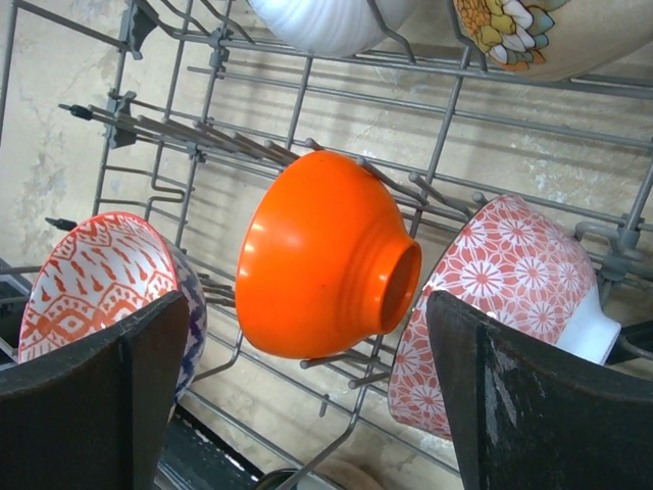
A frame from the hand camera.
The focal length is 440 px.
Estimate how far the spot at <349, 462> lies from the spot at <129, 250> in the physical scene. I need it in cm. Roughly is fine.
Estimated: 24 cm.
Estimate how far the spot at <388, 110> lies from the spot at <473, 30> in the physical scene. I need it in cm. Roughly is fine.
Estimated: 12 cm.
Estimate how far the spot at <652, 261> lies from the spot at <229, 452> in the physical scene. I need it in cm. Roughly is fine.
Estimated: 37 cm.
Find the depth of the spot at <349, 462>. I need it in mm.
It's 351 mm away.
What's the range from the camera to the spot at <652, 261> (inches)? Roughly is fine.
Maybe 10 in.
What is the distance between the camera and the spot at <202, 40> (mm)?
Close to 360 mm.
